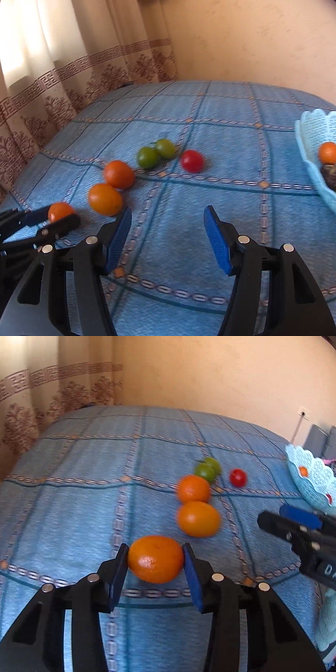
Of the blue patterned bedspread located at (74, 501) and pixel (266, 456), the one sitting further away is pixel (266, 456).
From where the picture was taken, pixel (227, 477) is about 23.8 cm away.
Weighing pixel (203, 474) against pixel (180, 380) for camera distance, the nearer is pixel (203, 474).
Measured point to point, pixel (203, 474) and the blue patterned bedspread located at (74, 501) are 16.1 cm apart.
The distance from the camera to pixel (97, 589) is 6.7 cm.
